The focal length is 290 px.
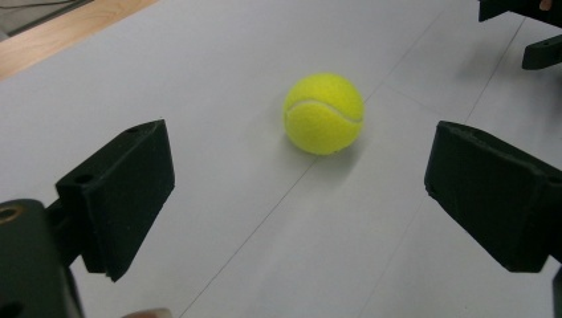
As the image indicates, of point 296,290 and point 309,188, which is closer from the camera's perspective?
point 296,290

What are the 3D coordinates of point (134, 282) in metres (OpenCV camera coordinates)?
(-0.095, 0.082, 0.187)

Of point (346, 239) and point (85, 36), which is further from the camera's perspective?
point (85, 36)

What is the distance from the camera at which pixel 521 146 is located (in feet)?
0.908

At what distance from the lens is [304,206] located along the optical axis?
0.227 meters

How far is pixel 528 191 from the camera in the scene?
0.062 meters

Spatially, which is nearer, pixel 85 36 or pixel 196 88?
pixel 196 88

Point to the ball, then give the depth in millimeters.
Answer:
(325, 111), 208 millimeters

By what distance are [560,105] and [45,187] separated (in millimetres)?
505

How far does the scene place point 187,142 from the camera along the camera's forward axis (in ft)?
0.833

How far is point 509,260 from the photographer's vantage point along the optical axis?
0.067 meters

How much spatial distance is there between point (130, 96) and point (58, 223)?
0.832 ft

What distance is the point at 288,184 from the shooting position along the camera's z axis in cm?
23.7

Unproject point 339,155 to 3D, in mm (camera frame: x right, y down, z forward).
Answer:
(54, -3, 257)

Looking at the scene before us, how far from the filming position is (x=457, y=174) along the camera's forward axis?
0.264ft

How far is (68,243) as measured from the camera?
0.061m

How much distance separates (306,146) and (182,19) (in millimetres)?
257
